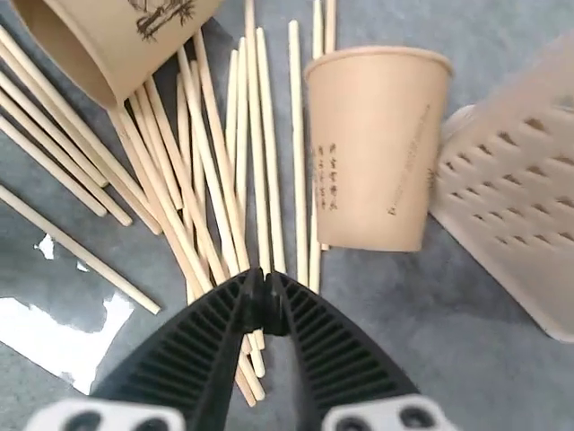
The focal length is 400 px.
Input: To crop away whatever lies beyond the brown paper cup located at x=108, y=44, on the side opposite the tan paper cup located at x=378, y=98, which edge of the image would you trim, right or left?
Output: left
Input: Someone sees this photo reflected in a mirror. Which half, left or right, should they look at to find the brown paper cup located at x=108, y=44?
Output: right
